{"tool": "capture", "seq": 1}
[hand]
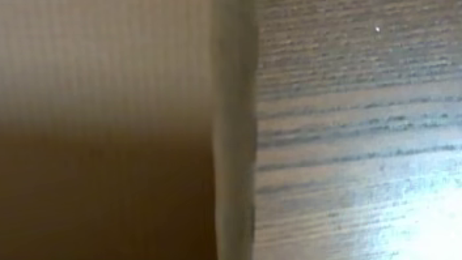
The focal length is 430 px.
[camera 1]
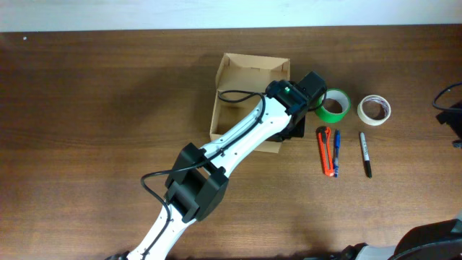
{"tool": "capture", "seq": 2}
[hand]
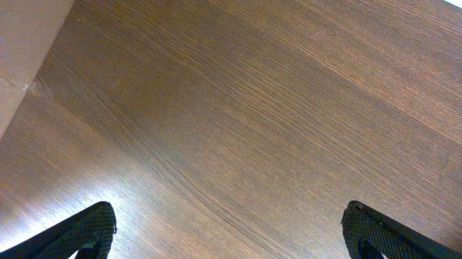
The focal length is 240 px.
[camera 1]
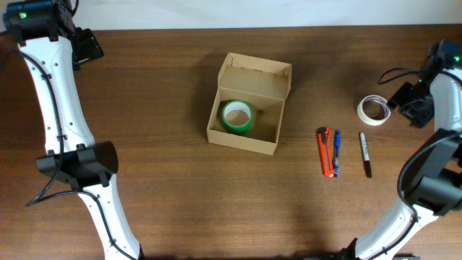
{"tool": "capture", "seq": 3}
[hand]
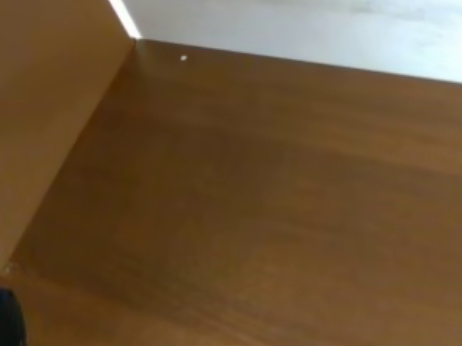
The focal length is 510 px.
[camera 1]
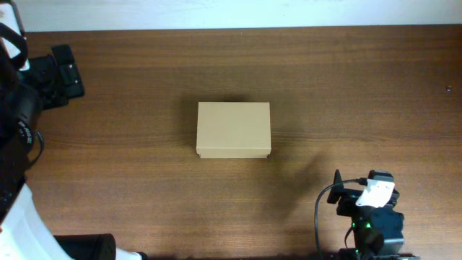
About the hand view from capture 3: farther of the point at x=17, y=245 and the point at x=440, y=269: the point at x=17, y=245
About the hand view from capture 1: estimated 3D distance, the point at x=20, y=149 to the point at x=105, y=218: 4 centimeters
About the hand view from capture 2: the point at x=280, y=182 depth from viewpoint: 34 centimeters
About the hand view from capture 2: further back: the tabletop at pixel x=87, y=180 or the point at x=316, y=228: the tabletop at pixel x=87, y=180
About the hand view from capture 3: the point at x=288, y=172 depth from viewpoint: 70 centimeters
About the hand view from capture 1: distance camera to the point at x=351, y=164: 16 centimeters
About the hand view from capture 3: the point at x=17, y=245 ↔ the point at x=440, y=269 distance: 57 centimeters
